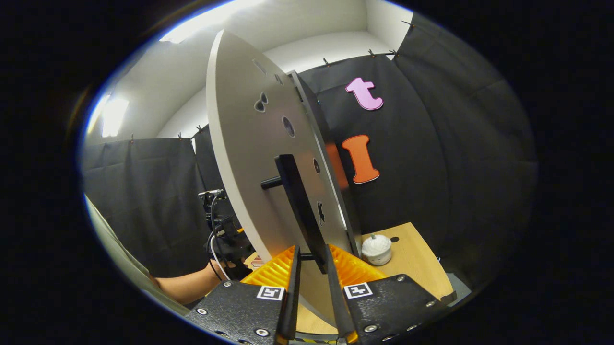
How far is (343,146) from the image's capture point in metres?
0.633

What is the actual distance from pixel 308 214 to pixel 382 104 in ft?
2.167

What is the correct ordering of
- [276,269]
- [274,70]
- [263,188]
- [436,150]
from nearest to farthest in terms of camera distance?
[276,269] < [263,188] < [274,70] < [436,150]

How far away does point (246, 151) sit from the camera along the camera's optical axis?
0.394ft

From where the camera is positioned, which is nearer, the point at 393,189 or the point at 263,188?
the point at 263,188

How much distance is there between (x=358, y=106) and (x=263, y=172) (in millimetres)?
618

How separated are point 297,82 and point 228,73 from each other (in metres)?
0.267

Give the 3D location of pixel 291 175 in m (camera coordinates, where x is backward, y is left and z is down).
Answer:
(-0.113, 0.012, -0.001)

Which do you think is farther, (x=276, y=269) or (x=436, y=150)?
(x=436, y=150)

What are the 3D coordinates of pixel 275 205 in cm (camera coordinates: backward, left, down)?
(-13.4, 3.0, 3.0)

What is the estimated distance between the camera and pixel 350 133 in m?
0.613

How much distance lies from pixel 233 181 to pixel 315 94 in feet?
2.224

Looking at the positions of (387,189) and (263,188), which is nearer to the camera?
(263,188)

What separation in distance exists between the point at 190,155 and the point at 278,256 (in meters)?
1.124

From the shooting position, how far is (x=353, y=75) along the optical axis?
0.545 metres

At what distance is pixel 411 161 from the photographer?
1.833ft

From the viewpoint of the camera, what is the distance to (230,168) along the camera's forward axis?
0.100 m

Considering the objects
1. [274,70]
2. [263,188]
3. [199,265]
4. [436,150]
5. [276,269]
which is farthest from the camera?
[199,265]

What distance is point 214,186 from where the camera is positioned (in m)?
0.886

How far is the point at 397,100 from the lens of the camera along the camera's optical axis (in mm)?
520

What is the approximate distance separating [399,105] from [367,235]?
0.698m

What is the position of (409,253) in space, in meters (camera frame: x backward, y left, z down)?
(-0.394, -0.367, 0.317)

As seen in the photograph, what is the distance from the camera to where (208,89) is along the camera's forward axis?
98mm
